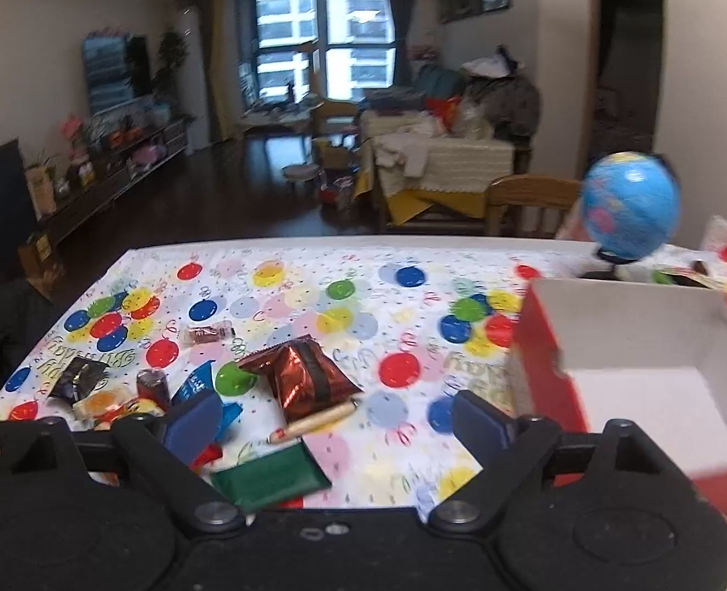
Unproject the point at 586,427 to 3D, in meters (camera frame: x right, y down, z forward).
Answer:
(0.134, 0.077, 0.209)

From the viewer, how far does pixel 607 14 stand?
3179 mm

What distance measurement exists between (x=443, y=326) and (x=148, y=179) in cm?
378.5

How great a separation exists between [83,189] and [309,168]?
5.486ft

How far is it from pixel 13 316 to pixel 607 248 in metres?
0.886

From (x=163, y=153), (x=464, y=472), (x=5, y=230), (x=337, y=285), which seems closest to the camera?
(x=464, y=472)

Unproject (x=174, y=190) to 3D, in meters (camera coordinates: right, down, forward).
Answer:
(-1.553, -0.876, 3.072)

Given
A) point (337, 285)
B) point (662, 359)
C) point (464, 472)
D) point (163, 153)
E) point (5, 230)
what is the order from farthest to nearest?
point (163, 153) → point (5, 230) → point (337, 285) → point (662, 359) → point (464, 472)

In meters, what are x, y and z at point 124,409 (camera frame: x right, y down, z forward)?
(-0.217, 0.105, 0.320)

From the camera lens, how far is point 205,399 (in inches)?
4.51

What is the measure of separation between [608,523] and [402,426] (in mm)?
309

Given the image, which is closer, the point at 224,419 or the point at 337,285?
the point at 224,419

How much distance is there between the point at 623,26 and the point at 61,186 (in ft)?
17.753

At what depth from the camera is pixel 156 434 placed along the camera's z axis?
88 millimetres

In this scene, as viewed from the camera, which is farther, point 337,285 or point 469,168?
point 469,168

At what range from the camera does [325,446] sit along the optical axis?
32.9cm

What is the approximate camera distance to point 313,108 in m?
3.612

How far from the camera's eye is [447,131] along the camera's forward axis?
82.80 inches

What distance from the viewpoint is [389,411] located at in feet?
1.188

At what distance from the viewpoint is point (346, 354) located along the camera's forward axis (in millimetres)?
426

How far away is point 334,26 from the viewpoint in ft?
13.114

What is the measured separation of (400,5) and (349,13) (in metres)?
0.593

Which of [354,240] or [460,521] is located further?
[354,240]
